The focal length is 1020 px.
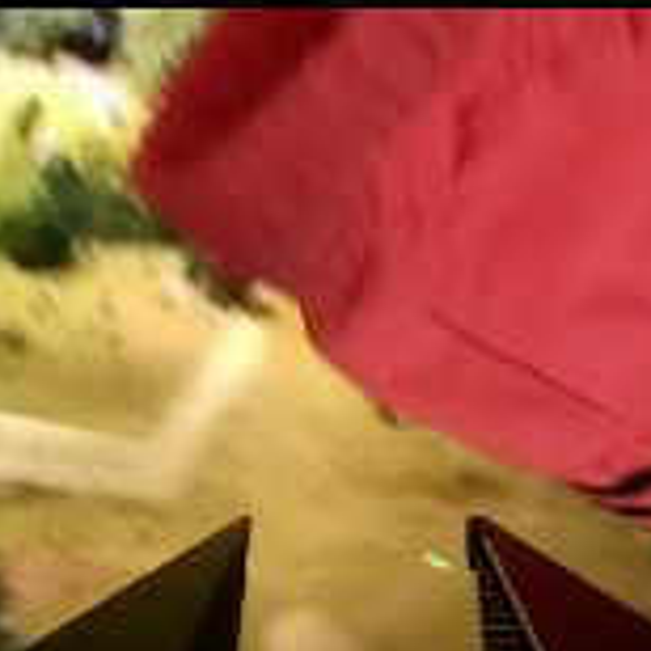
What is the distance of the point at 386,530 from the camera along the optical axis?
0.903ft

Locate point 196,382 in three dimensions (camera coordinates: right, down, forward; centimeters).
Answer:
(-2.7, 1.2, 21.1)

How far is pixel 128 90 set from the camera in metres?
0.176

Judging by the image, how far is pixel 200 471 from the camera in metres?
0.221

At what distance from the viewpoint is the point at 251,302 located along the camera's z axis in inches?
8.35

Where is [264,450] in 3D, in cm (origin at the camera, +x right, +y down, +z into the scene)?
(-1.4, 2.9, 23.2)

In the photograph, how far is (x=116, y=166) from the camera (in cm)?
18.0

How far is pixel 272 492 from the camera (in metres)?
0.239

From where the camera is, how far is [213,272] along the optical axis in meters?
0.203

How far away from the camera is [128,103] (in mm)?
177

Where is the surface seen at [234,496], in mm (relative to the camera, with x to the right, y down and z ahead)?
(-21, 39, 231)

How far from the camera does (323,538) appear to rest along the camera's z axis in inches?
10.18
